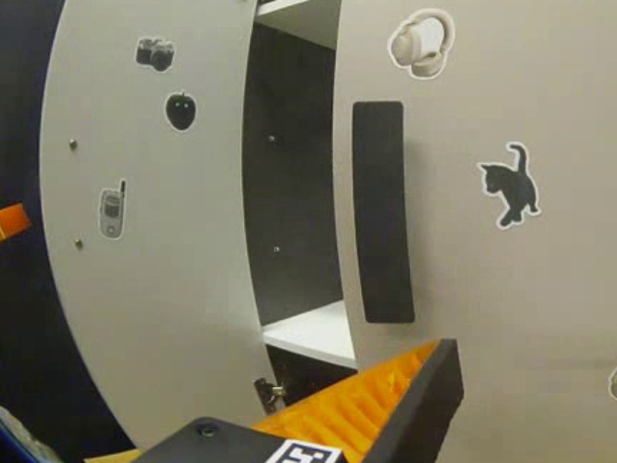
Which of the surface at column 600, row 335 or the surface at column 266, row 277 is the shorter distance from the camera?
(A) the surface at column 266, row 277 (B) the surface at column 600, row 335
(B) the surface at column 600, row 335
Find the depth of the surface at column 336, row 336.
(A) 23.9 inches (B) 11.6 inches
(A) 23.9 inches
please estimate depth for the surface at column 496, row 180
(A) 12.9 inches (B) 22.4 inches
(A) 12.9 inches
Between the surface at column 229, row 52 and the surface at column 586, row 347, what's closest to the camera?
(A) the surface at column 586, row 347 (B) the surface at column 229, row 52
(A) the surface at column 586, row 347
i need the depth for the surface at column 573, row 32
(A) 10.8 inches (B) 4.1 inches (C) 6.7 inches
(A) 10.8 inches
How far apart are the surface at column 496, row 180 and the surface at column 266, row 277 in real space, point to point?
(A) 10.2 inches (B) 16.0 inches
(B) 16.0 inches
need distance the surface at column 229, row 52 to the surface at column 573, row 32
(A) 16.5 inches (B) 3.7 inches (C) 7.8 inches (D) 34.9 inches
(A) 16.5 inches
